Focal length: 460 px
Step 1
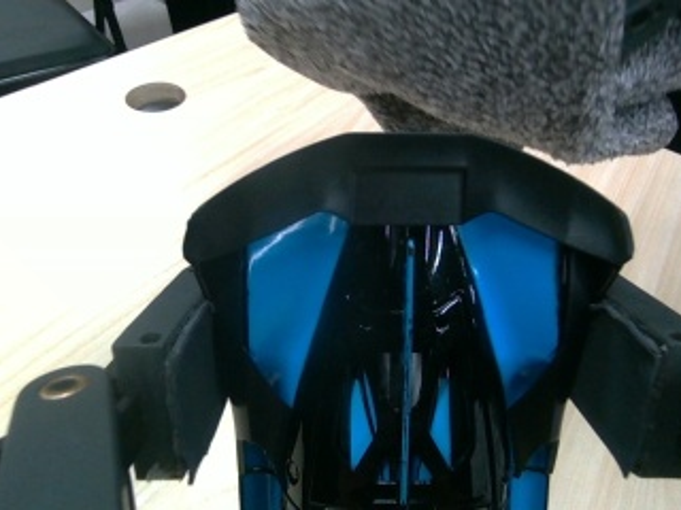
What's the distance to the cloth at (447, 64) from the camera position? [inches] Roughly 4.5 in from the viewpoint.
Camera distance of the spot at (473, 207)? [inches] 2.7 in from the camera.
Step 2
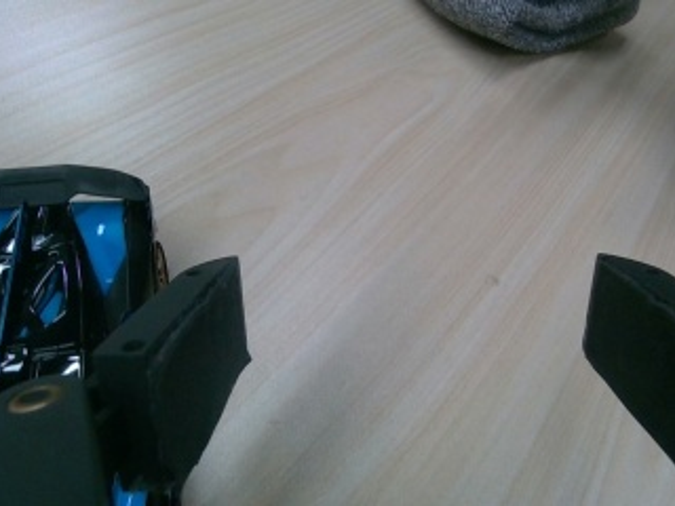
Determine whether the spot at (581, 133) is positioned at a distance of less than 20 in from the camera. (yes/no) yes
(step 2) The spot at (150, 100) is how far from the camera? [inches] Roughly 8.6 in from the viewpoint.
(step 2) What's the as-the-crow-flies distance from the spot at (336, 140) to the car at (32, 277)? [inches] roughly 5.3 in
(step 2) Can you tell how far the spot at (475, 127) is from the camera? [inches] 9.3 in or so.
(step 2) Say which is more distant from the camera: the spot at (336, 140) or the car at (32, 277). The spot at (336, 140) lies farther out.
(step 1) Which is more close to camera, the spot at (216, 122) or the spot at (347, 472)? Closer: the spot at (347, 472)
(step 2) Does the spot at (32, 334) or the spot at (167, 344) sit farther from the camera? The spot at (32, 334), by depth.
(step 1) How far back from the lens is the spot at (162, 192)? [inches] Depth: 12.6 in.
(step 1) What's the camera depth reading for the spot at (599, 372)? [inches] The depth is 2.8 in.
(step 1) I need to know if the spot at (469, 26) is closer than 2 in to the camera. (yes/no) no
